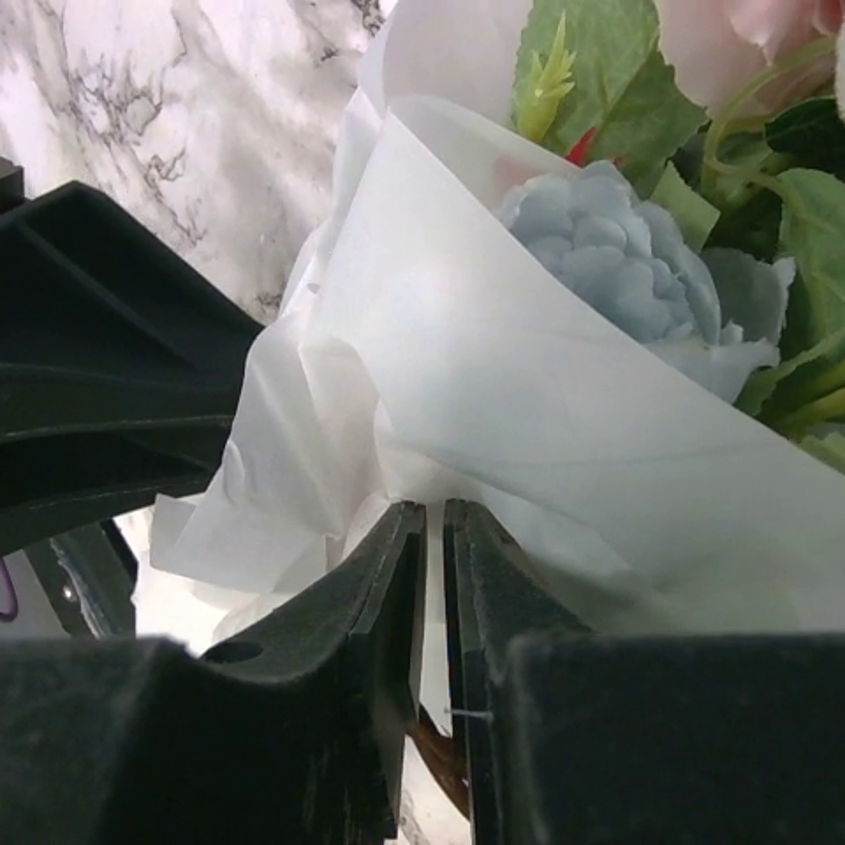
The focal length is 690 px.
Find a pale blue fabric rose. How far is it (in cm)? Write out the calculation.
Position in the image: (611, 245)
Edge pixels: (529, 181), (777, 343)
Span in pixels = sqrt((777 - 529)^2 + (343 - 181)^2) = 296 px
Actual span ≈ 5.2 cm
Depth = focal length * actual span / span in pixels = 690 * 5.2 / 296 = 12.1 cm
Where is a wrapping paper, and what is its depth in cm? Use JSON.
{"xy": [432, 370], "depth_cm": 12.3}
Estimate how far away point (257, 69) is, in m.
0.23
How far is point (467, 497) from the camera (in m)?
0.14
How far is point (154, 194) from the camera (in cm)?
28.8
